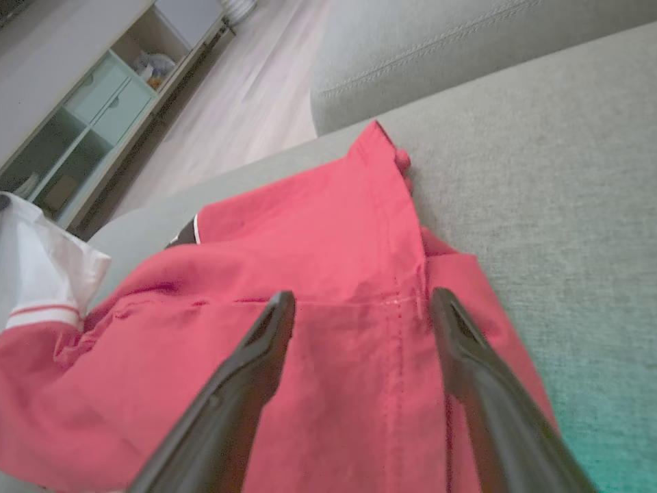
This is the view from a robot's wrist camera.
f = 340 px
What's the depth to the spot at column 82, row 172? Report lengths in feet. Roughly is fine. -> 7
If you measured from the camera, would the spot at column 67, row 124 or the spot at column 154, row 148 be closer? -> spot at column 67, row 124
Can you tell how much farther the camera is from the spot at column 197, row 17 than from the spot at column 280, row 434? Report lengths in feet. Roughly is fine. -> 8
